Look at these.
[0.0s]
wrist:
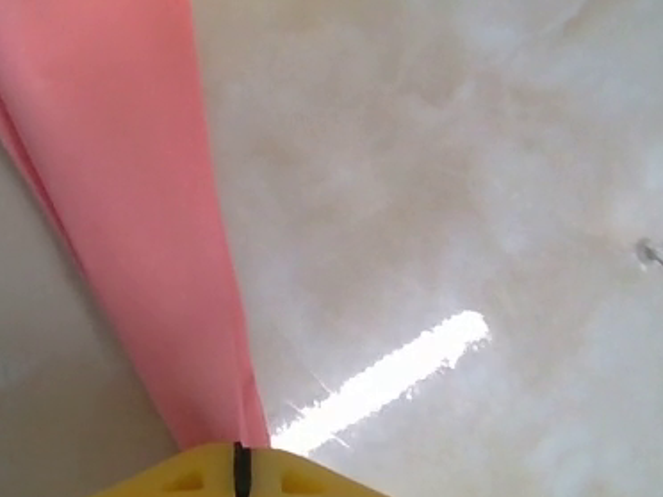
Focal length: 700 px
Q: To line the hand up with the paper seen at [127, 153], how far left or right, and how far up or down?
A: 1.5 cm left / 4.2 cm up
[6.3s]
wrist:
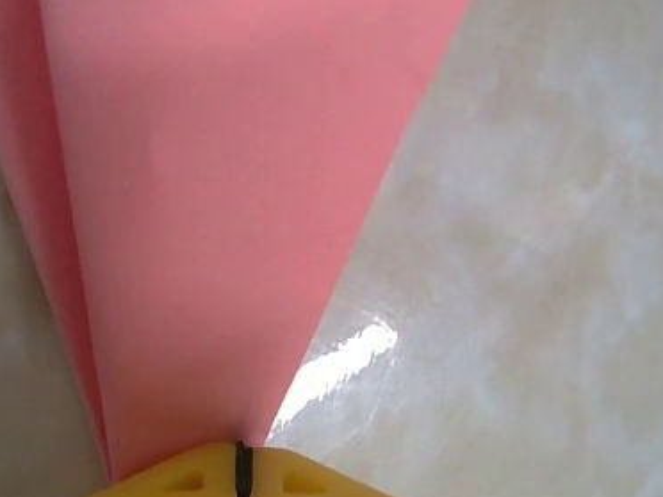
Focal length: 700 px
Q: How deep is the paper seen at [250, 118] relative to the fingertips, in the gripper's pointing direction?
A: 2.0 cm
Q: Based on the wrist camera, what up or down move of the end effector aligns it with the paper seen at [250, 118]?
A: 4.5 cm up
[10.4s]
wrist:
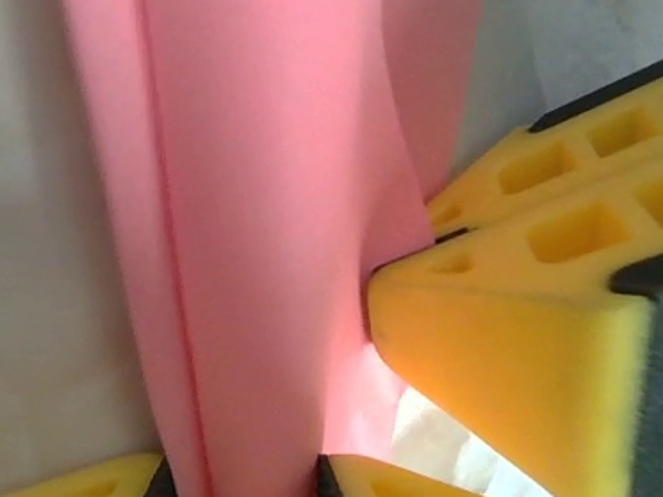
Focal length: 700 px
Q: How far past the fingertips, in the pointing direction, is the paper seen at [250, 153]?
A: 1.1 cm
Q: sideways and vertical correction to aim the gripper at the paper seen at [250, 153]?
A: 0.1 cm right / 4.3 cm up
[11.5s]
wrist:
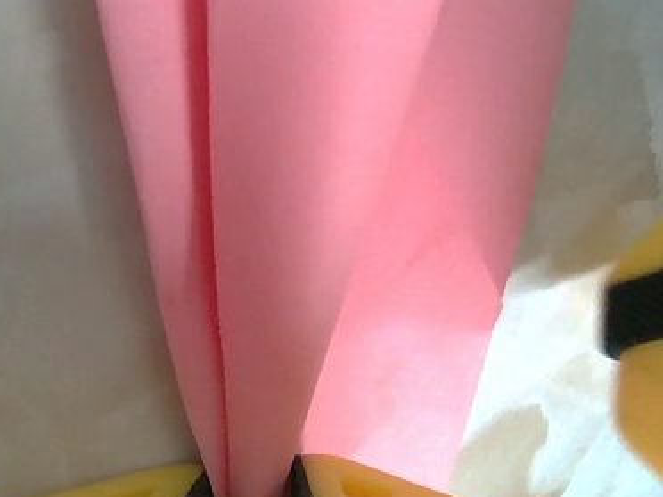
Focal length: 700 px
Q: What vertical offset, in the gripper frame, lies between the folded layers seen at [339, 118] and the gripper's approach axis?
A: 4.9 cm up
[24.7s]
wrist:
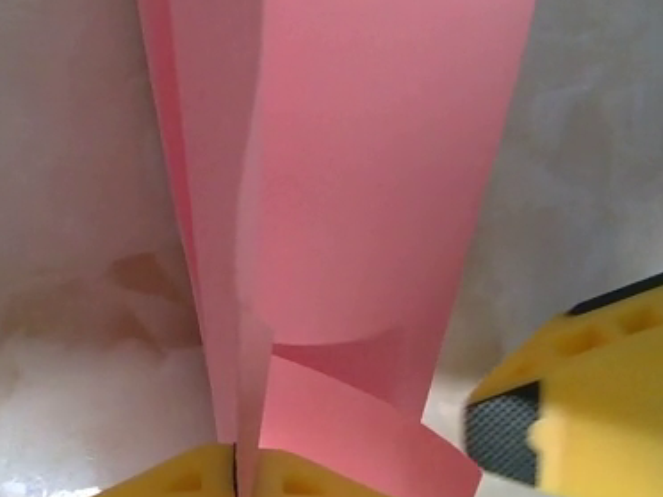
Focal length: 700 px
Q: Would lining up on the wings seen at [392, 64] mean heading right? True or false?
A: true
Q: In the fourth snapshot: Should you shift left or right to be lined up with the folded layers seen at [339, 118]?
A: right
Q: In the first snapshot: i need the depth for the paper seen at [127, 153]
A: 8.8 cm
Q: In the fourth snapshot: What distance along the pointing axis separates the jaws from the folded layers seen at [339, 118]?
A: 0.7 cm
